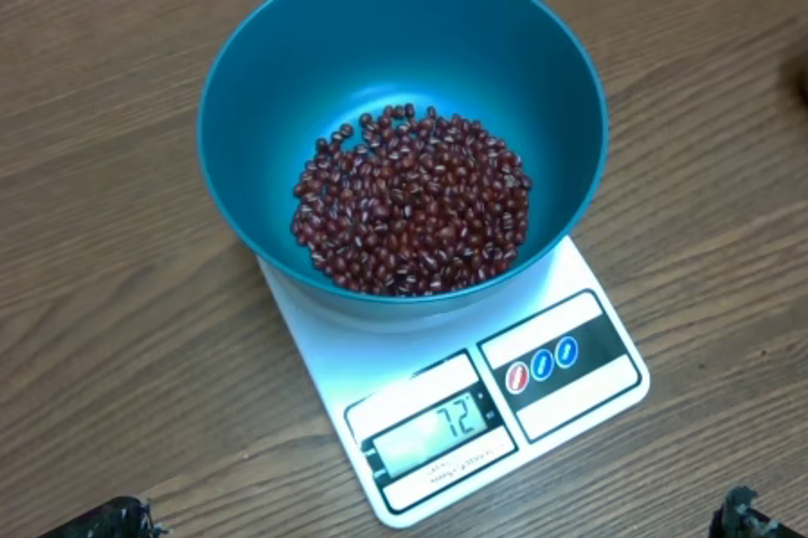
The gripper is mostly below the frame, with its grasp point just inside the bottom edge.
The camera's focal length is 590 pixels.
Query: Where is the white scale located at (456, 396) left-right relative to the gripper fingers, and how far?
Result: right by 9 mm
Query: For the blue bowl located at (323, 60), give the up-or-down offset from the gripper's boresight in the wrist image.
Result: up by 63 mm
Query: How far do the fingertips need to slide left or right to match up with the blue bowl located at (323, 60)?
Result: left by 58 mm
Query: In gripper-forward terms, how far away is the blue bowl located at (323, 60) from the tips?
Result: about 248 mm
Query: Compute the distance along the gripper's forward axis from the finger tips to the white scale located at (456, 396).
Result: about 171 mm
